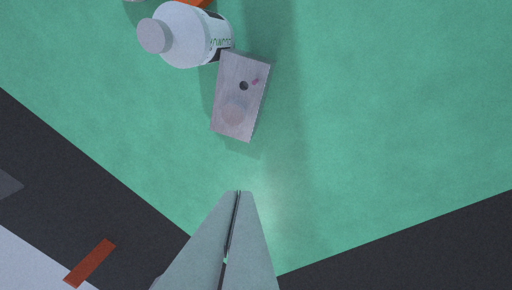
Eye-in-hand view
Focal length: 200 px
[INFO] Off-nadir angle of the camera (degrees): 30
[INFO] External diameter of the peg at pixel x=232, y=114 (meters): 0.035
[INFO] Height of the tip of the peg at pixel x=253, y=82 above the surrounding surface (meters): 0.016
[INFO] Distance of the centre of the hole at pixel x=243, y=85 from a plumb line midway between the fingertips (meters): 0.056
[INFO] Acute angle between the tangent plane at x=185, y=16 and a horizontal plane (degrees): 55
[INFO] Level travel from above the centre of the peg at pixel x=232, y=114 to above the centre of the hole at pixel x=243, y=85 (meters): 0.043
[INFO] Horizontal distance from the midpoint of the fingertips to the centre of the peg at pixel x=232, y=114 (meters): 0.071
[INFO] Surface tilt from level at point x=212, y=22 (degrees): 90
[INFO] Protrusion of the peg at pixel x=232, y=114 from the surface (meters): 0.011
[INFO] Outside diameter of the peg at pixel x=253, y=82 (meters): 0.006
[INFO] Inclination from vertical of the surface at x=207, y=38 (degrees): 2
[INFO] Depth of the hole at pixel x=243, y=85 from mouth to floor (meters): 0.019
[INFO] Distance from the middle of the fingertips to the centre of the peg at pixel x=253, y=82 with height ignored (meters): 0.044
